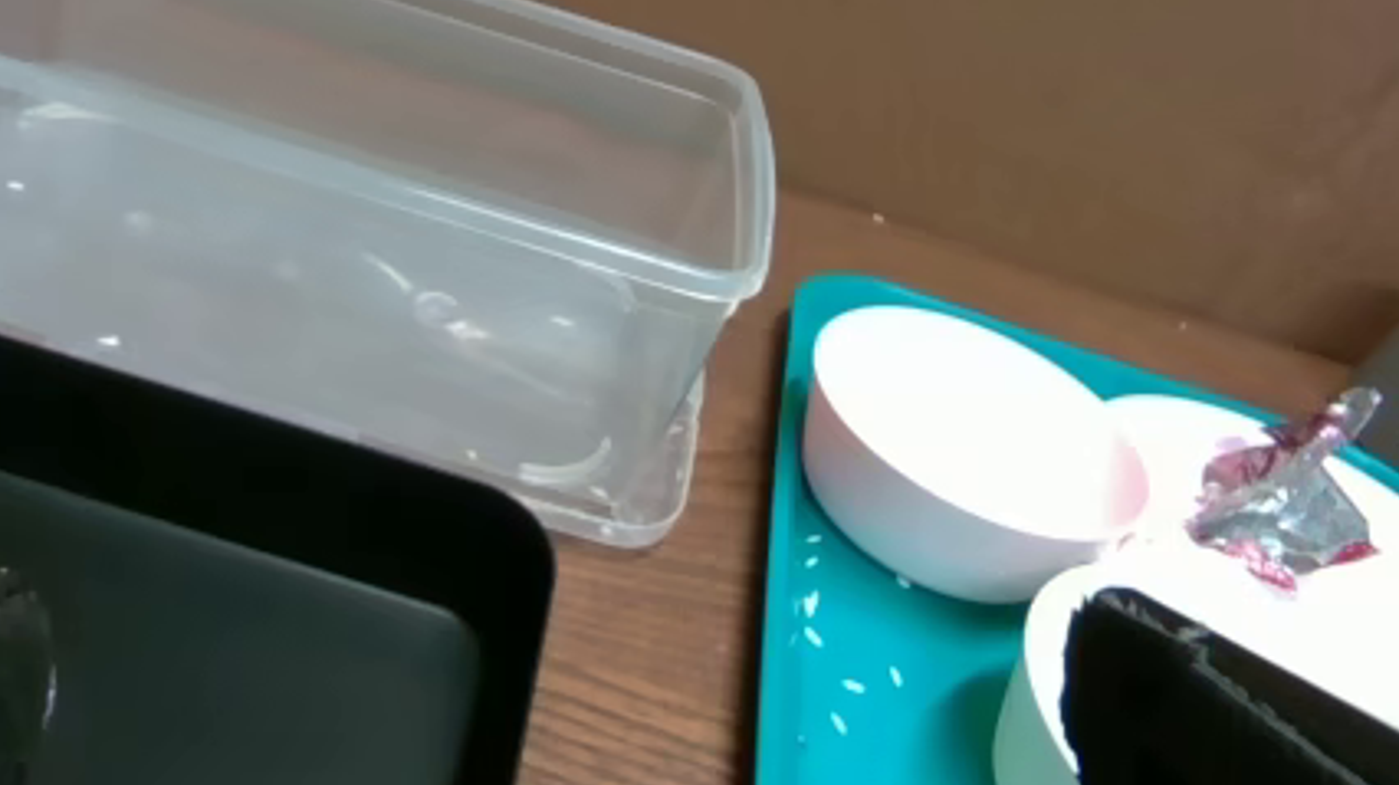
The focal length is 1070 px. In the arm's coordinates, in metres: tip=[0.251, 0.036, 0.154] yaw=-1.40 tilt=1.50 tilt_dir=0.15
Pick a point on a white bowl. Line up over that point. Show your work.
White bowl: at (993, 477)
Spot straight below the gripper: below the image
Error right in the image ≈ 0.200 m
Error up in the image ≈ 0.227 m
Image right, in the arm's axes = (cos(yaw), sin(yaw)) = (cos(-1.40), sin(-1.40)) = (0.170, -0.985)
Image up, in the arm's axes = (-sin(yaw), cos(yaw)) = (0.985, 0.170)
Move = error right · image right + error up · image up = 0.200 · (0.170, -0.985) + 0.227 · (0.985, 0.170) = (0.258, -0.158) m
New position = tip + move = (0.251, 0.036) + (0.258, -0.158) = (0.509, -0.122) m
Distance to move = √(0.258² + (-0.158)²) = 0.303 m
Lined up before the move (within 0.02 m)? 0.303 ≥ 0.02, so no
